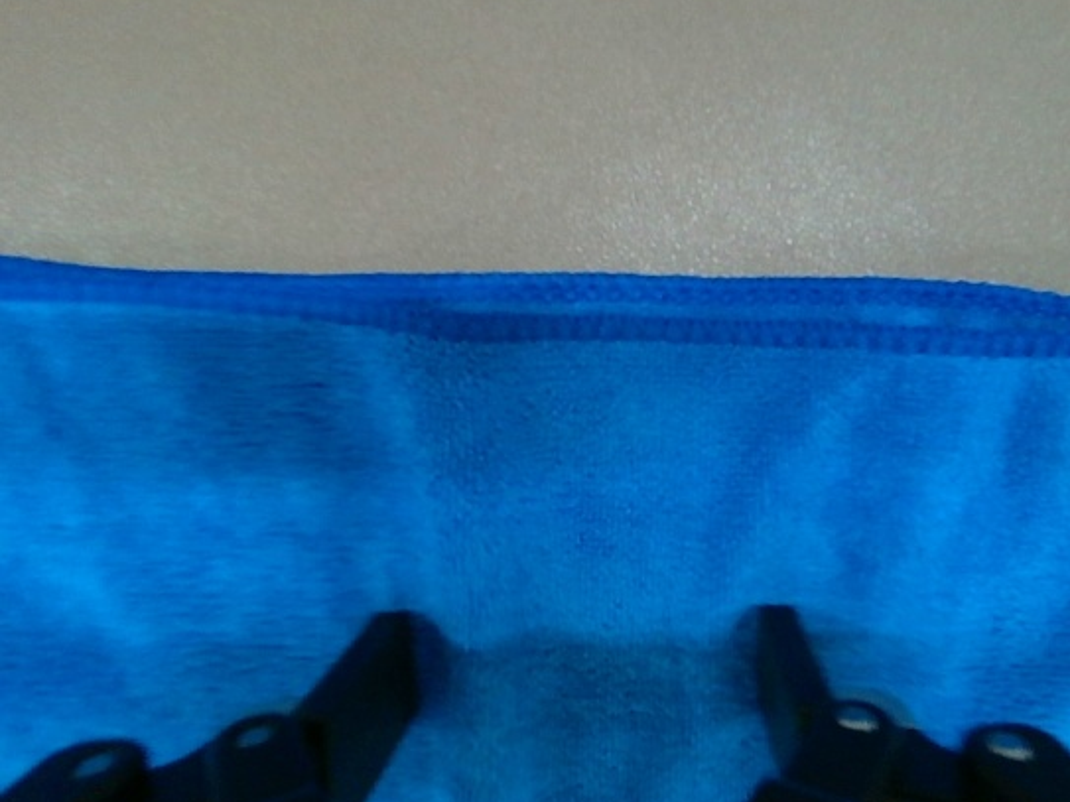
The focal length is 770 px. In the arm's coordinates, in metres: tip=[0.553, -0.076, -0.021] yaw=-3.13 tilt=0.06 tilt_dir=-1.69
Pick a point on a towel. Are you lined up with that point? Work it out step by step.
Towel: pixel (631, 475)
Where the gripper would land: (585, 637)
Gap right in the image: about 0.010 m
Gap up in the image: about 0.040 m
Image right, in the arm's axes = (cos(yaw), sin(yaw)) = (cos(-3.13), sin(-3.13)) = (-1.000, -0.012)
Image up, in the arm's axes = (-sin(yaw), cos(yaw)) = (0.012, -1.000)
Move = gap right * image right + gap up * image up = 0.010 * (-1.000, -0.012) + 0.040 * (0.012, -1.000) = (-0.010, -0.040) m
Target = tip + move = (0.553, -0.076) + (-0.010, -0.040) = (0.543, -0.116) m
Length of the move = sqrt((-0.010)^2 + (-0.040)^2) = 0.041 m
Lined up (within 0.02 m)? 0.041 >= 0.02, so no
